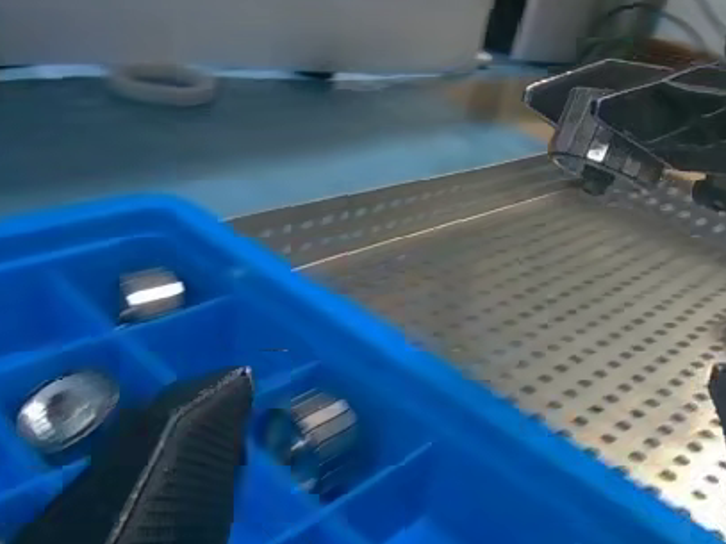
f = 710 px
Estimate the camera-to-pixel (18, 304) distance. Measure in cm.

28.2

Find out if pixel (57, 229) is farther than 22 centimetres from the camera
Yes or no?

yes

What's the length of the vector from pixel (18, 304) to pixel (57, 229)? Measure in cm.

3.4

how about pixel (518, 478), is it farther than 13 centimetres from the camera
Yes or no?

yes

